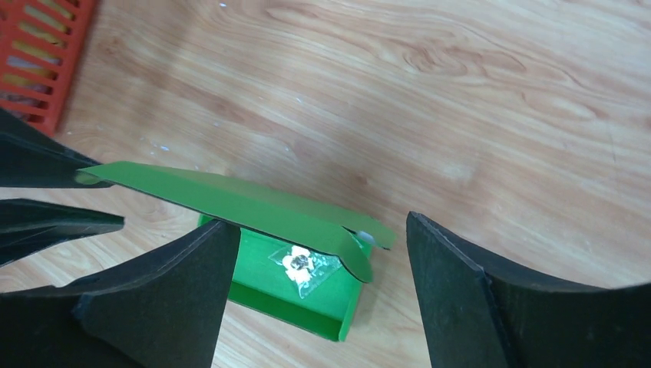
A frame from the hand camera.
[request] How far ahead of the fingertips is the open shallow tray at 269,290, measured along the gripper's pointing direction?
[reply] About 1.5 centimetres
[request] Q: lateral offset of the open shallow tray at 269,290 from the end effector's fingertips.
[reply] Left: 3.5 centimetres
